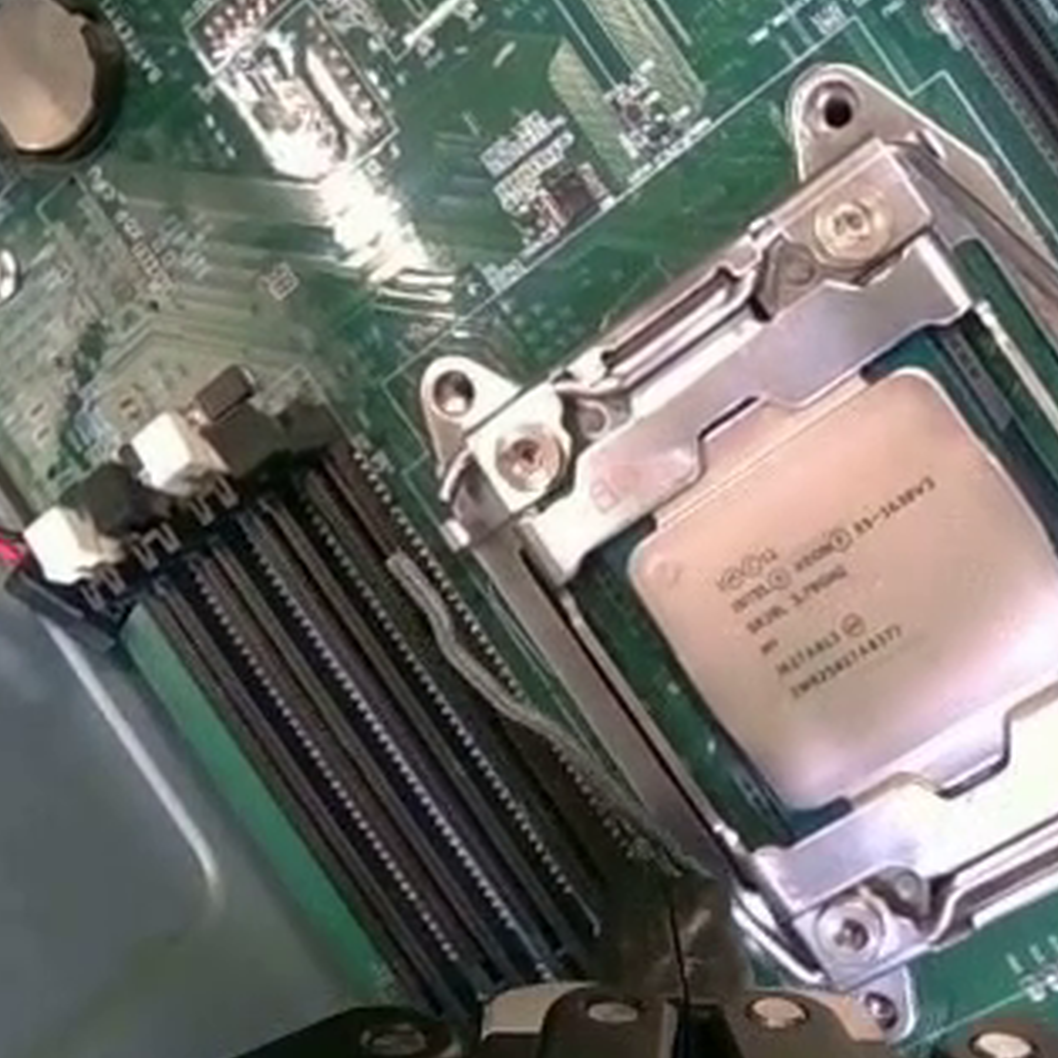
The real-world width of the small silver-topped square cpu at pixel (864, 584) is close to 0.04 meters.
The straight-line distance between the green motherboard at pixel (500, 55) and the small silver-topped square cpu at pixel (864, 584) is 0.08 meters.
Measured from the camera, the green motherboard at pixel (500, 55) is 0.16 meters away.
Looking through the camera, the small silver-topped square cpu at pixel (864, 584) is about 0.15 meters away.
